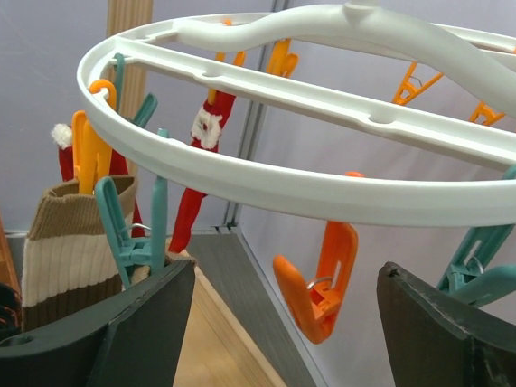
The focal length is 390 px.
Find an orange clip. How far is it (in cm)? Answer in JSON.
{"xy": [314, 298], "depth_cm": 15.5}
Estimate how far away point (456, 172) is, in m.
0.42
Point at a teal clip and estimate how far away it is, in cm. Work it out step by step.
Pixel: (136, 250)
Opposite edges: (105, 232), (165, 232)
Apparent span = 165 − 105 = 60 px
True span ≈ 2.5 cm
Distance = focal length × true span / apparent span = 390 × 2.5 / 60 = 16.2 cm
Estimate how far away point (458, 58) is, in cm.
20.4
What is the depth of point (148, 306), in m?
0.10
